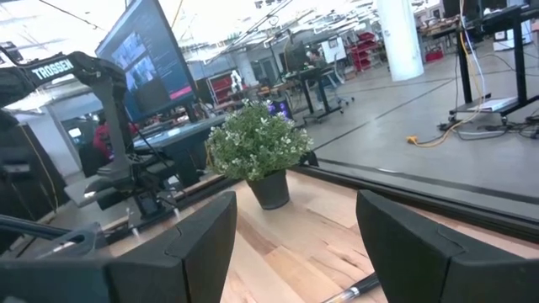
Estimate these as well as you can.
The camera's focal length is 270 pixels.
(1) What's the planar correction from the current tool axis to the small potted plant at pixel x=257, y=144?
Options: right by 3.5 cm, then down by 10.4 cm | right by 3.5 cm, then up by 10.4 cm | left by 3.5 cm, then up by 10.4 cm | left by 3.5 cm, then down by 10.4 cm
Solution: left by 3.5 cm, then down by 10.4 cm
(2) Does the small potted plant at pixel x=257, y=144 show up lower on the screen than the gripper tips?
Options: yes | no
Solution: no
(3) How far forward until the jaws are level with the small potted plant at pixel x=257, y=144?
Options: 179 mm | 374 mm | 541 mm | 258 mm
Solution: 374 mm
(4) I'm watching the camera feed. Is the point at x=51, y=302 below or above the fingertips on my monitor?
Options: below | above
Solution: below
